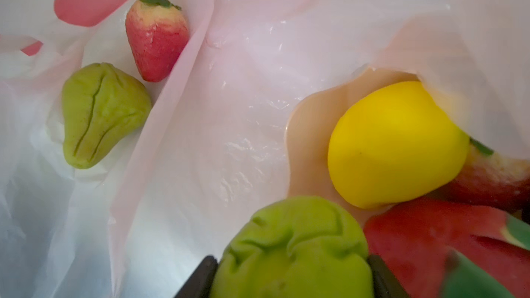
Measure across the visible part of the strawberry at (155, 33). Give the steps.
Real size ~ 5.6 cm
Endpoints: (129, 43), (187, 22)
Size in pixels = sqrt((187 - 129)**2 + (43 - 22)**2) = 62 px
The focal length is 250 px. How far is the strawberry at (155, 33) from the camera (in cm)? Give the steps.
Depth = focal length * real size / size in pixels = 250 * 5.6 / 62 = 22.6 cm
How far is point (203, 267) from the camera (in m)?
0.085
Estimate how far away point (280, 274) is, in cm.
7.6
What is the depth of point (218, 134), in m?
0.240
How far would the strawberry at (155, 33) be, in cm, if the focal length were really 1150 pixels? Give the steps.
Depth = focal length * real size / size in pixels = 1150 * 5.6 / 62 = 103.9 cm
